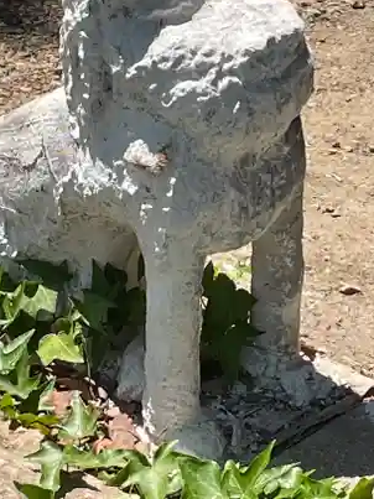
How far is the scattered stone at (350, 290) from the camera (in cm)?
476.2
